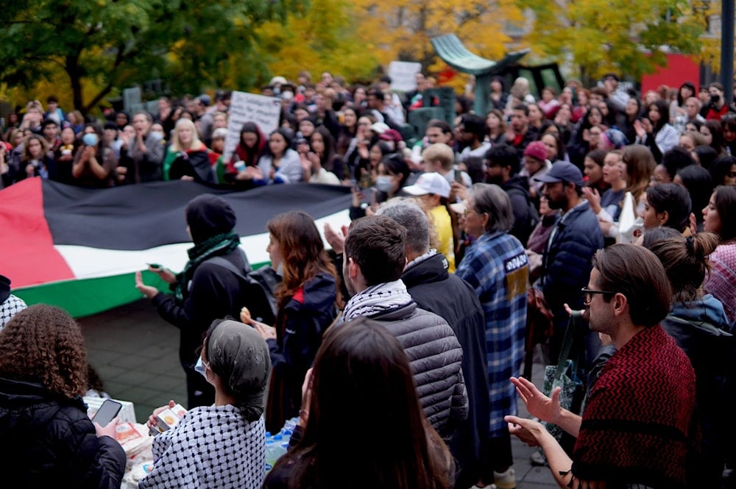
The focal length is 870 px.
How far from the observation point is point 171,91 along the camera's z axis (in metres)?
17.8

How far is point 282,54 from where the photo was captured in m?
22.2

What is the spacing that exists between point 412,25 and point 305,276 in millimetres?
29222

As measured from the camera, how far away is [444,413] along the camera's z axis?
3.72 m

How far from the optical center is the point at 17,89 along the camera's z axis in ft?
51.2

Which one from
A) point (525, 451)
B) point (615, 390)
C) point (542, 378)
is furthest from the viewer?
point (542, 378)

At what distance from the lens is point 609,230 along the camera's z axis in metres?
6.86

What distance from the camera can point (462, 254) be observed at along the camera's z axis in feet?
24.7

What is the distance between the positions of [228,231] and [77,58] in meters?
10.8

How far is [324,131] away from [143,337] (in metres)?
3.96

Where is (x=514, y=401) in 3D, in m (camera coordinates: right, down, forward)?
(0.92, 0.98, 5.45)

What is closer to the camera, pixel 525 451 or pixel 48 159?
pixel 525 451

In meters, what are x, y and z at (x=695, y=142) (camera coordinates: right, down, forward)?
(3.37, -1.05, 8.93)

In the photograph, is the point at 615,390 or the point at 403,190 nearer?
the point at 615,390

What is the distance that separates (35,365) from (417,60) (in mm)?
29933

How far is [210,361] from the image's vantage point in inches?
134

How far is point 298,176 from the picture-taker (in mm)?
10125

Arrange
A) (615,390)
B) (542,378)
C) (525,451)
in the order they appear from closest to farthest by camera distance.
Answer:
(615,390), (525,451), (542,378)

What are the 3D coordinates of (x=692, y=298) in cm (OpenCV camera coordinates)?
(149, 25, 399)

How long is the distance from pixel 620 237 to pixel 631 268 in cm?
353

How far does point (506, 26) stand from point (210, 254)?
4250cm

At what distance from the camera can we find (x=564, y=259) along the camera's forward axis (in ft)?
19.6

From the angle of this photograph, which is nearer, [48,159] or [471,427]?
[471,427]
